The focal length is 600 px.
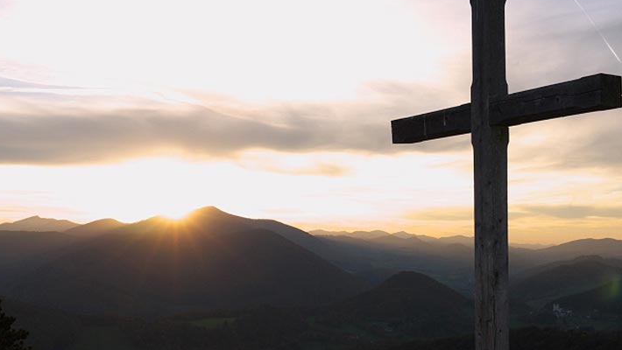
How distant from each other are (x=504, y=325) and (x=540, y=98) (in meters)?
2.05

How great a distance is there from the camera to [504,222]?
5.32 metres

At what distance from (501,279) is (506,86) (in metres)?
1.82

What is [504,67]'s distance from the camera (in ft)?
18.3

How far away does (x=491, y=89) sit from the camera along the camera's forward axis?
5553 millimetres

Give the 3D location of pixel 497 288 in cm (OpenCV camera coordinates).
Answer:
(164, 100, 519)

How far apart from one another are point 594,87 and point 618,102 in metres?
0.26

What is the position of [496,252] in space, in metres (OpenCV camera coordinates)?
(1.64, 0.69, 5.22)

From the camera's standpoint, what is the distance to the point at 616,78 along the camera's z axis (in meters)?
4.84

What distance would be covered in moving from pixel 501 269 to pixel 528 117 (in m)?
1.37

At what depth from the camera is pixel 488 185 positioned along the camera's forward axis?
5384mm

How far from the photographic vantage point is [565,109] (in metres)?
5.02

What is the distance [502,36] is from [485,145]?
1036 millimetres

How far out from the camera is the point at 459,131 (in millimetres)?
5968

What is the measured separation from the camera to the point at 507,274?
5.40m

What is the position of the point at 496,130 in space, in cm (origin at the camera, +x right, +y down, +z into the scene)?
(172, -41, 551)

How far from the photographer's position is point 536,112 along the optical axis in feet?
17.0

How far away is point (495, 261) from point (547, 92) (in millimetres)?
1541
